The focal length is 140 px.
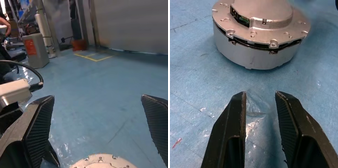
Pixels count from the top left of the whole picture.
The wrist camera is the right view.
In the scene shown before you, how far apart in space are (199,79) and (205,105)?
0.090 ft

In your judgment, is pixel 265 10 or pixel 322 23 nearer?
pixel 265 10

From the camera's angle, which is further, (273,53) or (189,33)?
(189,33)

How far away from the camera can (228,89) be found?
4.91 inches

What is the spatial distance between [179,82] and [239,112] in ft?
0.25

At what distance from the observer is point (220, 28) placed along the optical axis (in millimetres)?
118

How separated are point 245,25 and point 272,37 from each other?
0.084 feet

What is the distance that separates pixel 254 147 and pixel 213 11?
121mm

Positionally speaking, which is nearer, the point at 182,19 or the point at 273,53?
the point at 273,53

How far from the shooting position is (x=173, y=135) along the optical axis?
0.09 m

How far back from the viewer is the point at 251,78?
0.14 meters

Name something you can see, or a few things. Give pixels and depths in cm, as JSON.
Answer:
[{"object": "lid", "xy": [260, 17], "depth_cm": 11.4}, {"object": "motor housing", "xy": [256, 52], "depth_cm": 11.7}]

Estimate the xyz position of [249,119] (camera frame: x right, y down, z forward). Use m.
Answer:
(-0.003, 0.029, 0.110)

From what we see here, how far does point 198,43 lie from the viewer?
153 millimetres

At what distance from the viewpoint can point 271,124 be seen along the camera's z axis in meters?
0.11

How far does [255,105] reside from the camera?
119 mm

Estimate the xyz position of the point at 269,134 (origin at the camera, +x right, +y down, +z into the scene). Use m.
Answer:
(0.012, 0.039, 0.106)

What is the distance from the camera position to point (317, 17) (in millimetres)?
248
